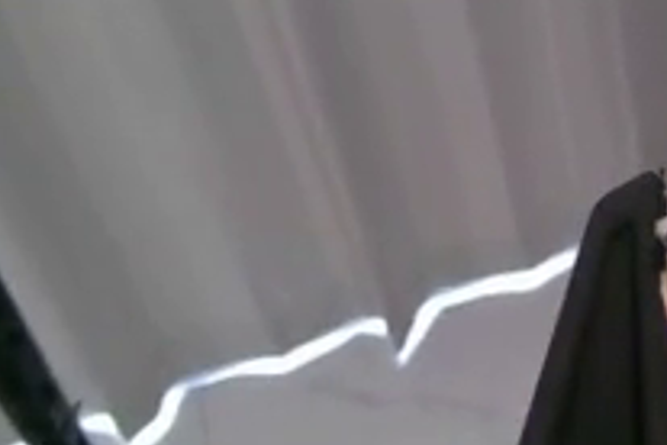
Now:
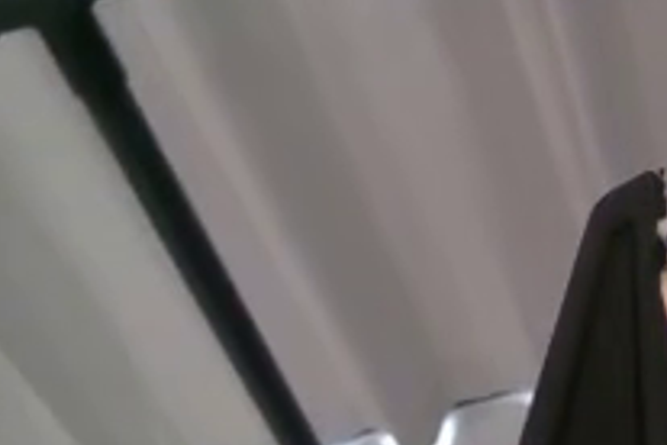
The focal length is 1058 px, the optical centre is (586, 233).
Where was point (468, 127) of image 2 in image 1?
[172, 53]
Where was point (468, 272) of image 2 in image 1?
[183, 221]
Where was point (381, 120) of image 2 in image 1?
[75, 44]
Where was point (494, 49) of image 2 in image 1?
out of view
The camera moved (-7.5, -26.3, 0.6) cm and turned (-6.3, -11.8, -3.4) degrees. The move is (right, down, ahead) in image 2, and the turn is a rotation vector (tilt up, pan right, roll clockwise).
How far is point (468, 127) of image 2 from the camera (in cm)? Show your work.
Match in image 1: (172, 53)
Lens distortion: small
Without the rotation = (172, 53) rotated by (6.3, 11.8, 3.4) degrees = (415, -74)
Disparity in y = -74 − 127 = -201 px
Pixels from centre = -74 − 233 = -307 px
Depth = (focal length × move down − pixels from centre × move ahead) ÷ disparity = (1058 × (-26.3) − (-307) × 0.6) ÷ (-201) = (-27825.4 − (-184.2)) ÷ (-201) = -27641.2 ÷ (-201) = 137.5 cm
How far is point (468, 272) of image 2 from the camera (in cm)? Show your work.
Match in image 1: (183, 221)
Lens distortion: small
Without the rotation = (183, 221) rotated by (6.3, 11.8, 3.4) degrees = (420, 91)
Disparity in y = 91 − 272 = -181 px
Pixels from centre = 91 − 233 = -142 px
Depth = (focal length × move down − pixels from centre × move ahead) ÷ disparity = (1058 × (-26.3) − (-142) × 0.6) ÷ (-181) = (-27825.4 − (-85.2)) ÷ (-181) = -27740.2 ÷ (-181) = 153.3 cm
